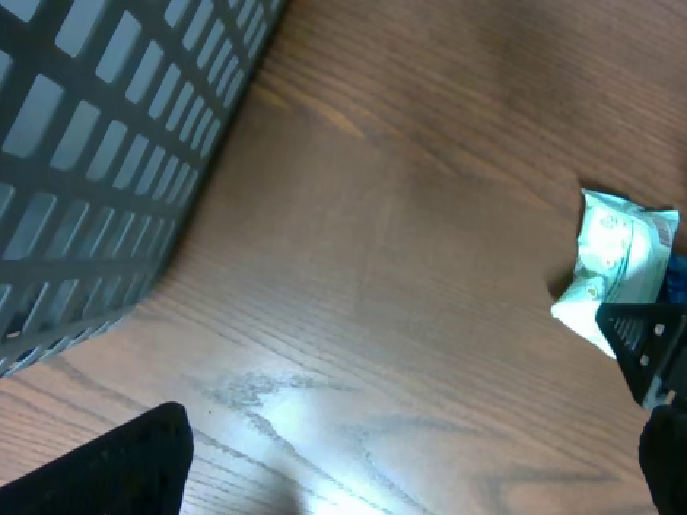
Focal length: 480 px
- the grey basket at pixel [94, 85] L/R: left
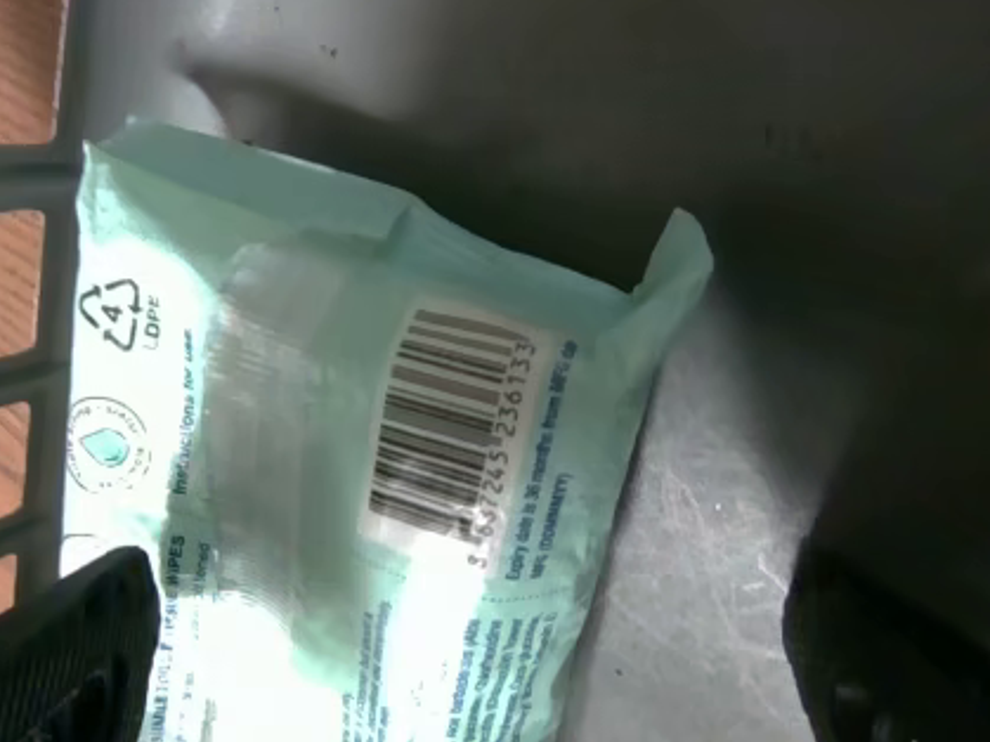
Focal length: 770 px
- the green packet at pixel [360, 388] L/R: left
